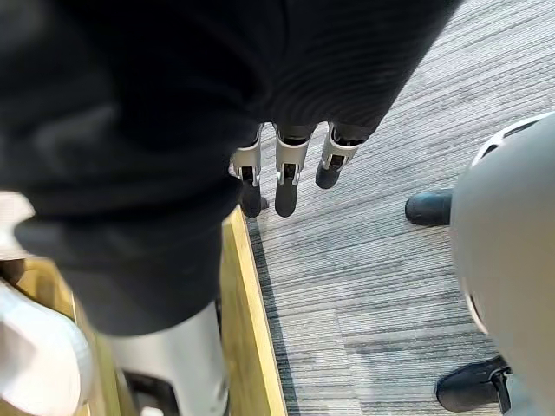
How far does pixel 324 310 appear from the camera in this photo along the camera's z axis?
589mm

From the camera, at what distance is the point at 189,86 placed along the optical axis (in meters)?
0.043

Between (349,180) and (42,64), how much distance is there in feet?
1.908

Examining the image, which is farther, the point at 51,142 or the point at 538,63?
the point at 538,63

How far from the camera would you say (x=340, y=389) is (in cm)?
56.8

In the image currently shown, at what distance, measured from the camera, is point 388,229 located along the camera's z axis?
0.540m

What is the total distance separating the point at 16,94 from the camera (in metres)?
0.036

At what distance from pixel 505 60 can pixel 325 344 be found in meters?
0.653

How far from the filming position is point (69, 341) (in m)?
0.226

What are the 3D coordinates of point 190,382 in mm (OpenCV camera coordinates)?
(-20, 42, 67)

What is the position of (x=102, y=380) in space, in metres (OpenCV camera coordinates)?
(-0.150, 0.147, 0.238)

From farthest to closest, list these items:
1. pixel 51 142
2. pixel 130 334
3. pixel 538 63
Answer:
pixel 538 63, pixel 130 334, pixel 51 142

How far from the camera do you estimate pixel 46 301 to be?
25.5 centimetres

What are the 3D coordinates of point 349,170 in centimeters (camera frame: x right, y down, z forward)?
(17.5, -10.6, 57.6)

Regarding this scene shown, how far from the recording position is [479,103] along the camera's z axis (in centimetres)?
48.2

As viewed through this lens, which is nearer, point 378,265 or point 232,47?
point 232,47

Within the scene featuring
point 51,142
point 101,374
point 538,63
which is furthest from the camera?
point 538,63

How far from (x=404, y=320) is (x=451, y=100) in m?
0.436

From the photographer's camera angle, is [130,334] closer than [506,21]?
Yes

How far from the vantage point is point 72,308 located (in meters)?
0.246

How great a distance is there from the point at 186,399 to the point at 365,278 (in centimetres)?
54.4

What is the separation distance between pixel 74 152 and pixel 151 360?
0.160 feet
